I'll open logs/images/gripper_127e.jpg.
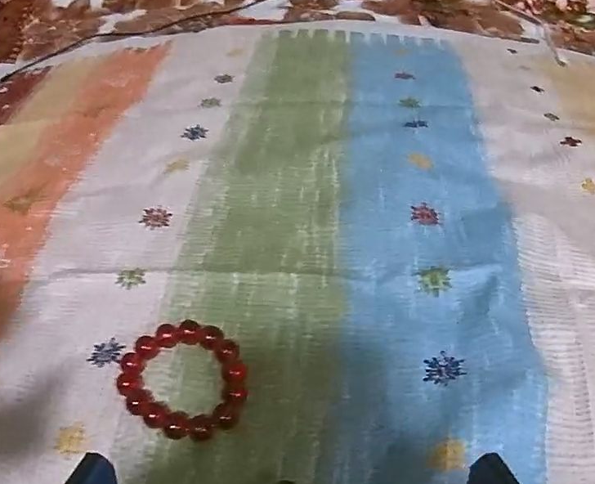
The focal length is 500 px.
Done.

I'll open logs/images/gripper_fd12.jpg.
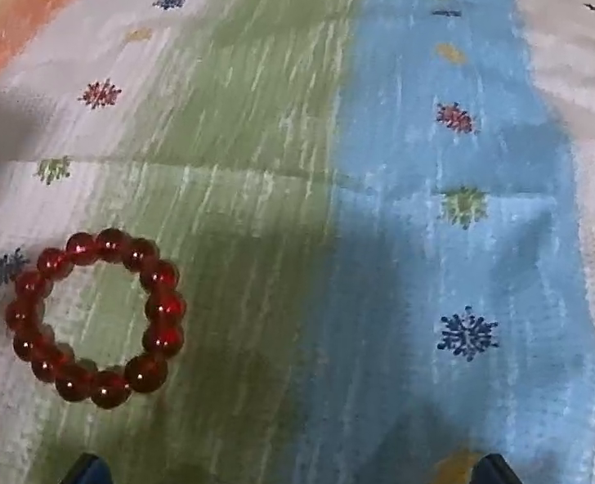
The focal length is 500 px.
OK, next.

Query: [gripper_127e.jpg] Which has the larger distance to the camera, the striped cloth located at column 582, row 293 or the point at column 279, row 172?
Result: That's the point at column 279, row 172.
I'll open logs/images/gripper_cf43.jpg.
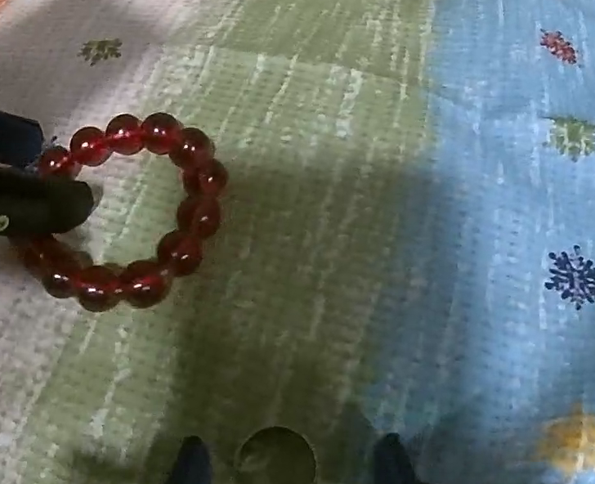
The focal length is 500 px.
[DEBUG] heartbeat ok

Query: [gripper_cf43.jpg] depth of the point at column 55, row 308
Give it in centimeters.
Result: Somewhere near 13.5 cm.
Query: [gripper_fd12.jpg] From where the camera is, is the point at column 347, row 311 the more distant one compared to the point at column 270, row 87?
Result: no
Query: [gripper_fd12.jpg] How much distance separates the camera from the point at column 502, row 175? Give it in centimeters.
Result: About 21.7 cm.
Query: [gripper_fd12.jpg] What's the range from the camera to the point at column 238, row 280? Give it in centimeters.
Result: Roughly 18.9 cm.
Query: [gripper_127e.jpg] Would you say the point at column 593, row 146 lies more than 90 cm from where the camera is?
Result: no
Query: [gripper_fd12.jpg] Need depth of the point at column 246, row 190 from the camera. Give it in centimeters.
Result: It's 21.6 cm away.
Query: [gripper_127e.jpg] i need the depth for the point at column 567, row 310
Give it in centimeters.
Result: About 27.0 cm.
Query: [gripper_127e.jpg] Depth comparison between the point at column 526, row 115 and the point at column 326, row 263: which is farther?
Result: I'd go with the point at column 526, row 115.
